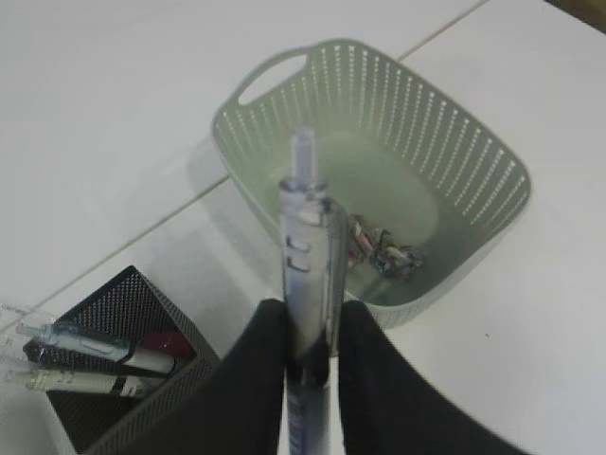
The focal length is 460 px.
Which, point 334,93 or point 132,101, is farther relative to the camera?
point 132,101

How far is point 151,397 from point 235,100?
218mm

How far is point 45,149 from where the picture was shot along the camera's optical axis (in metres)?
0.482

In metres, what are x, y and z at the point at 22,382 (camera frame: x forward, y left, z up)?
(0.237, 0.142, -0.086)

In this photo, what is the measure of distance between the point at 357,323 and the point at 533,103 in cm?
41.8

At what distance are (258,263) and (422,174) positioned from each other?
0.530ft

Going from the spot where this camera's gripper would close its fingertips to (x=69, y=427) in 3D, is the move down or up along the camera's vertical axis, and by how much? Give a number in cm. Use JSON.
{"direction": "down", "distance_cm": 8.1}

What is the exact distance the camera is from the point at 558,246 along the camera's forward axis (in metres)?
0.371

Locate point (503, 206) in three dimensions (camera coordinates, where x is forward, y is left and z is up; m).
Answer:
(0.334, -0.142, 0.004)

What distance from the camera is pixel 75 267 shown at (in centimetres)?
40.7

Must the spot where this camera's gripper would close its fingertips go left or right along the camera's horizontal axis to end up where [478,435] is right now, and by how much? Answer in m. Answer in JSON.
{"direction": "right", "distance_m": 0.022}

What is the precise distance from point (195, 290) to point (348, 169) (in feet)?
0.564

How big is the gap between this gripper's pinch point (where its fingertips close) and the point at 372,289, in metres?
0.251

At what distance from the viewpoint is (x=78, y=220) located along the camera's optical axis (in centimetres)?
43.3

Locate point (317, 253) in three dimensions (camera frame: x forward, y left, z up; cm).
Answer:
(10.1, -0.3, -0.9)

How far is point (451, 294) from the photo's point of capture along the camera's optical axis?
1.182ft

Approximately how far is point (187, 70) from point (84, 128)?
4.92 inches

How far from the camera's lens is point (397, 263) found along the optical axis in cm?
35.7

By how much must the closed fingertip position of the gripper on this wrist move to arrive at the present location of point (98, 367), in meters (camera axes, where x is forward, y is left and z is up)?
(0.150, 0.120, -0.058)

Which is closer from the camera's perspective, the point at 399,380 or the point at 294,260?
the point at 399,380

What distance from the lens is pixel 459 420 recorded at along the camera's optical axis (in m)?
0.070

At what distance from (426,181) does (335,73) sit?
0.401ft

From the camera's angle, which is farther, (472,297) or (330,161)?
(330,161)

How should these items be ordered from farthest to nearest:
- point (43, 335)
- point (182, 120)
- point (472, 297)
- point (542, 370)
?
point (182, 120)
point (472, 297)
point (542, 370)
point (43, 335)

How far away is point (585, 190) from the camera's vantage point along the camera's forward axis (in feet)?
1.289

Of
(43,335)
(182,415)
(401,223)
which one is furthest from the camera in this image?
(401,223)

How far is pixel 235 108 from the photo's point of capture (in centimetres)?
36.6
